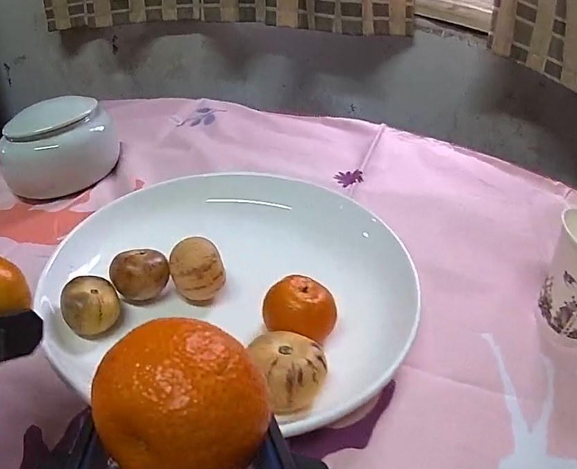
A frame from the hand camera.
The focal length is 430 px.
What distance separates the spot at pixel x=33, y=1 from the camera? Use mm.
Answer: 1008mm
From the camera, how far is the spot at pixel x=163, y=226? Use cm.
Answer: 34.6cm
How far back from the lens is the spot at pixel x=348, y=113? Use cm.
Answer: 98.2cm
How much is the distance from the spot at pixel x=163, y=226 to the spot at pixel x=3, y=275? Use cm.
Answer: 21.5cm
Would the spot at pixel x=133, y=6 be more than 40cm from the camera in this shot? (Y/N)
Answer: Y
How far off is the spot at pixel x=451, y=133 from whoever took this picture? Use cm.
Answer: 91.8cm
